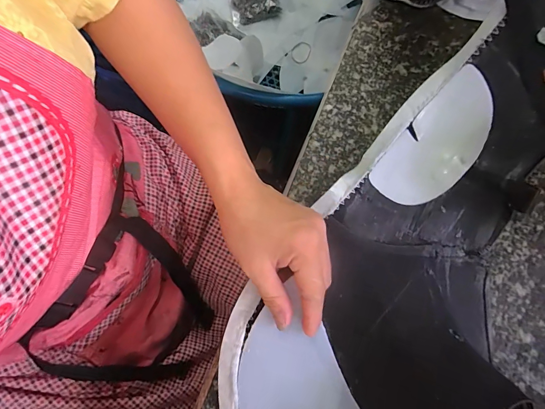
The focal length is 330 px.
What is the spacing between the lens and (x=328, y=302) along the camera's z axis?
0.257 meters

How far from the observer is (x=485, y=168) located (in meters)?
0.282

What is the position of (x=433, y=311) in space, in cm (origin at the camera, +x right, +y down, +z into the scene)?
(12.1, 8.0, 24.9)

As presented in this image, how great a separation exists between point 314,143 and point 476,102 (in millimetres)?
144

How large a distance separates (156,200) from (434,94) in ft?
0.993

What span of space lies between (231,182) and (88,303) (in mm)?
195

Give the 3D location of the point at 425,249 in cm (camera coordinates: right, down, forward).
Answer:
(12.4, 3.6, 26.8)

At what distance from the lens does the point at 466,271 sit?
269 millimetres

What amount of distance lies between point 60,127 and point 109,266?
17.1cm

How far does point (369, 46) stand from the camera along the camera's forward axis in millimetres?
349

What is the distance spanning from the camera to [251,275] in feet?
0.750

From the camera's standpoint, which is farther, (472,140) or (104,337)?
(104,337)

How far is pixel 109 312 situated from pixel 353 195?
27.5cm

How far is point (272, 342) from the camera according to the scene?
249 mm

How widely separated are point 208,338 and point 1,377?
222mm

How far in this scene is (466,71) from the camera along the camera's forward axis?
29.1 cm

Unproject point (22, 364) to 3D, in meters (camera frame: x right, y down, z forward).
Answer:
(-0.255, 0.164, 0.338)

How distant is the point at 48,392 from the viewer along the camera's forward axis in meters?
0.341

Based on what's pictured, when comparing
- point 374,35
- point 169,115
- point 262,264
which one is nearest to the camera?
point 262,264

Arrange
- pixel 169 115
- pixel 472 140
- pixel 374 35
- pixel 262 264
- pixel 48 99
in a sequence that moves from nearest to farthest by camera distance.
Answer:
pixel 48 99 < pixel 262 264 < pixel 169 115 < pixel 472 140 < pixel 374 35

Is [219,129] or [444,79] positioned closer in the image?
[219,129]

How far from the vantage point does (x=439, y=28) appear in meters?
0.356

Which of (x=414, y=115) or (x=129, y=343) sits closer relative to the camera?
(x=414, y=115)
